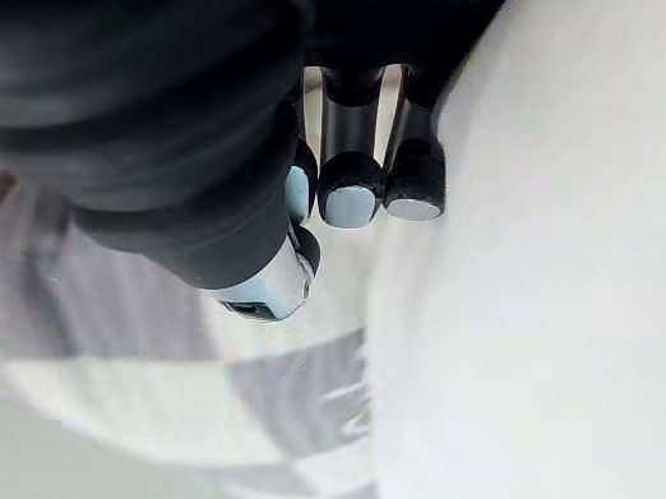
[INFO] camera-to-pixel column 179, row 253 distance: 65 millimetres
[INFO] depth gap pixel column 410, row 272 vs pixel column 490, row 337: 25 millimetres
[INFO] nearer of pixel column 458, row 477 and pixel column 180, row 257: pixel column 180, row 257
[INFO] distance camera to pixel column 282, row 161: 66 millimetres
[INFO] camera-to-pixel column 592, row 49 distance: 73 millimetres
